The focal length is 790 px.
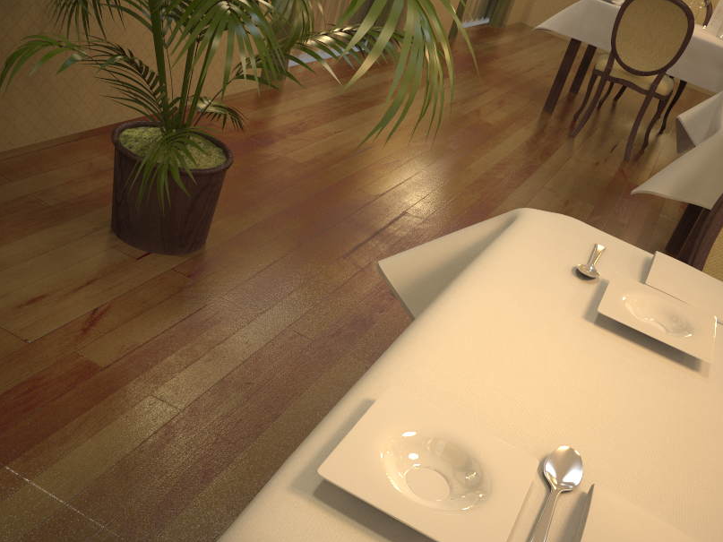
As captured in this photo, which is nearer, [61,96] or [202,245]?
[202,245]

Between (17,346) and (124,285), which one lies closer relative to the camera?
(17,346)

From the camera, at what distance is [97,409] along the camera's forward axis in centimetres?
175

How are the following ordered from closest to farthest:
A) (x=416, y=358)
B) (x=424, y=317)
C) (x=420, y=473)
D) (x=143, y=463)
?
(x=420, y=473) < (x=416, y=358) < (x=424, y=317) < (x=143, y=463)

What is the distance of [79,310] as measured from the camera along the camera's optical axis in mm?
2045

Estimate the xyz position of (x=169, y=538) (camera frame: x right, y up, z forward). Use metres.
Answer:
(-0.36, -0.51, 1.50)

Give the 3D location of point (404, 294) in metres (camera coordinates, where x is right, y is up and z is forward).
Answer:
(0.07, -0.04, 1.37)

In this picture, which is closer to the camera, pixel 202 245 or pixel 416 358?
pixel 416 358

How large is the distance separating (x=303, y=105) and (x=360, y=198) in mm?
1022

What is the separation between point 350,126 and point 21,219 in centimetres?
192

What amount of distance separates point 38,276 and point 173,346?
428mm

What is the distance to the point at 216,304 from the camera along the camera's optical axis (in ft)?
7.36

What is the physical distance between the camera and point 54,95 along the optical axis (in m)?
2.79

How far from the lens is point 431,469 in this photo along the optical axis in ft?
2.34

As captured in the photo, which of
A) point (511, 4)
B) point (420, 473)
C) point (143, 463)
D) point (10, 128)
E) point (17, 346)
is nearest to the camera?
point (420, 473)

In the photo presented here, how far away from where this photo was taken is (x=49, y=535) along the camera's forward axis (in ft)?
4.72

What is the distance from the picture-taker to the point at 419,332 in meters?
0.92

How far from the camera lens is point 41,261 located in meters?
2.19

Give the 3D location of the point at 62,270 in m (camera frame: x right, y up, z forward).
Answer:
(-0.81, 0.00, 2.18)

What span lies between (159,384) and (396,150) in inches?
86.5

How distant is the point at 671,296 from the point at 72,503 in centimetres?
115

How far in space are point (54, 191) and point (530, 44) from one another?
5.92 metres

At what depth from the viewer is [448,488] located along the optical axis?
0.70m
